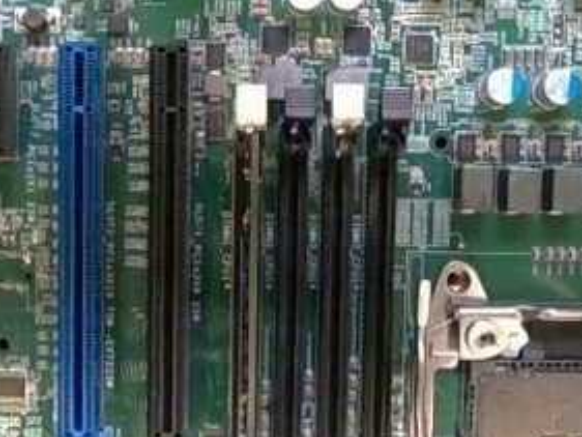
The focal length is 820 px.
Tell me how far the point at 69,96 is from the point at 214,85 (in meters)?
0.033

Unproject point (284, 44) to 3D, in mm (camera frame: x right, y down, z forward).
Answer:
(-2, -40, 190)

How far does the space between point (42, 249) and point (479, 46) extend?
112mm

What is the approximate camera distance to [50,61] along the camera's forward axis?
185 millimetres

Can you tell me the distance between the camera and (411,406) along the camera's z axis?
7.66 inches

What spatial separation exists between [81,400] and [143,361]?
0.67 inches

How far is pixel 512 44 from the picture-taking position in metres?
0.196

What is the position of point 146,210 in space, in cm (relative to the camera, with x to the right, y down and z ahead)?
(-3.4, -0.2, 18.8)

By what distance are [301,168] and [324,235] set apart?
0.64 inches

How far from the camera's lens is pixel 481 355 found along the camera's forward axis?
7.57 inches

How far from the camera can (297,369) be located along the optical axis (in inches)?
7.51

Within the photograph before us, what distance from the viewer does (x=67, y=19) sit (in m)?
0.186

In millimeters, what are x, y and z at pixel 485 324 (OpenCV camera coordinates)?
(44, 24, 191)

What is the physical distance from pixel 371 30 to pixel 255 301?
0.223ft

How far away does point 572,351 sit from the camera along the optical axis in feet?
0.651

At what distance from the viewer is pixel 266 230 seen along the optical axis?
0.626 feet

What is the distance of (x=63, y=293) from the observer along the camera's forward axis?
0.601 ft

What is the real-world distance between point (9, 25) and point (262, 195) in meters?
0.071
